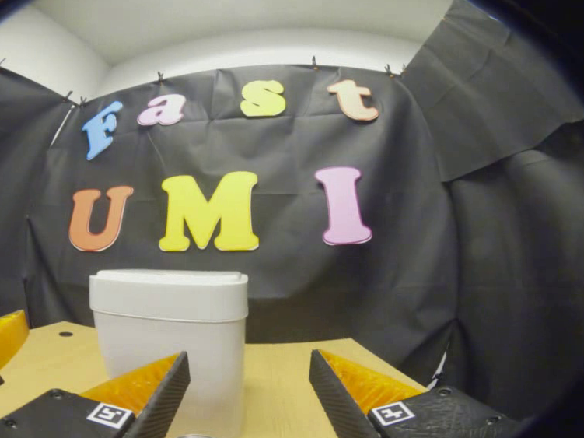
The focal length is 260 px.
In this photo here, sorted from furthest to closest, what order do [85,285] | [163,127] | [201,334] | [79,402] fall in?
[163,127], [85,285], [201,334], [79,402]

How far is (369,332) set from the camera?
74.3cm

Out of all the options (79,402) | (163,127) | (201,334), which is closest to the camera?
(79,402)

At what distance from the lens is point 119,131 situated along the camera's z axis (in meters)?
0.900

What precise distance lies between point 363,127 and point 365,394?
3.277ft

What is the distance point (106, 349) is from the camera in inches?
7.80

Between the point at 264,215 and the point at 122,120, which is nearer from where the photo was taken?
the point at 264,215

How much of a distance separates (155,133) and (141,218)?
1.433ft

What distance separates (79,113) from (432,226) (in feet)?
6.251

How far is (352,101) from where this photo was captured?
0.933 meters

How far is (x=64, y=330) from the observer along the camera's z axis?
52.6 cm

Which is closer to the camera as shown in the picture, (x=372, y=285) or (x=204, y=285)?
(x=204, y=285)

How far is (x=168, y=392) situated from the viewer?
8.6 centimetres

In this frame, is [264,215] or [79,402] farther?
[264,215]

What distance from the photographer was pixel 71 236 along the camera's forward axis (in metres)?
0.735

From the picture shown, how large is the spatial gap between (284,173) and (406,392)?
0.840 metres

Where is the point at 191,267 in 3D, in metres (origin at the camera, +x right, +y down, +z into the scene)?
(-0.333, 0.180, 0.766)

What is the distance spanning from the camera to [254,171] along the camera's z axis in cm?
86.7

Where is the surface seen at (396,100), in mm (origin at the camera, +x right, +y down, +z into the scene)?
(489, -609, 925)

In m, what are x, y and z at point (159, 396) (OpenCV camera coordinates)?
(-0.059, 0.094, 0.075)

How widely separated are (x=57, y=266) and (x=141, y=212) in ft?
1.679

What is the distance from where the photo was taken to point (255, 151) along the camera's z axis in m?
0.895

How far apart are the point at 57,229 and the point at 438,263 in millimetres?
1561
